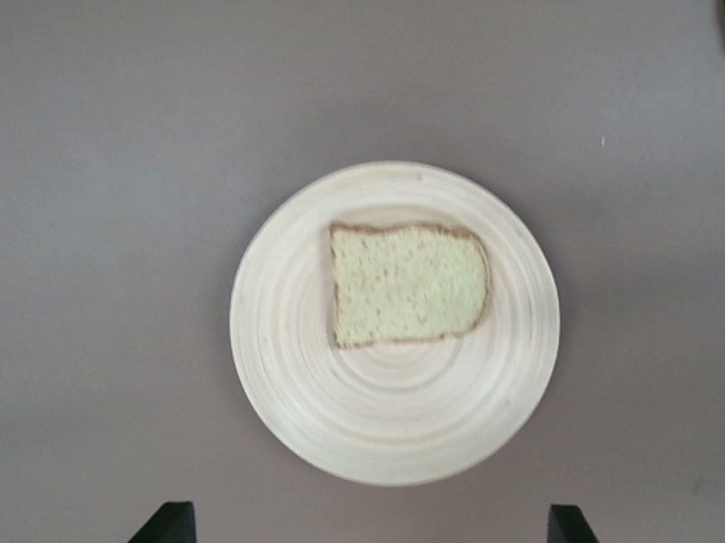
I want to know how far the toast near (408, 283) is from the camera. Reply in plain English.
The toast near (408, 283) lies at roughly 0.560 m from the camera.
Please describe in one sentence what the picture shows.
The picture shows a slice of bread with a brown crust resting on a pale plate upon a plain grey surface, with two dark gripper tips visible at the bottom edge.
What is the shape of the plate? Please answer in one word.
Round
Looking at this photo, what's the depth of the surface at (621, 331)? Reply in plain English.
The distance from the camera to the surface at (621, 331) is 0.579 m.
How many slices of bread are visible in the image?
One slice.
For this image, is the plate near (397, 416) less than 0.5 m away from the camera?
No.
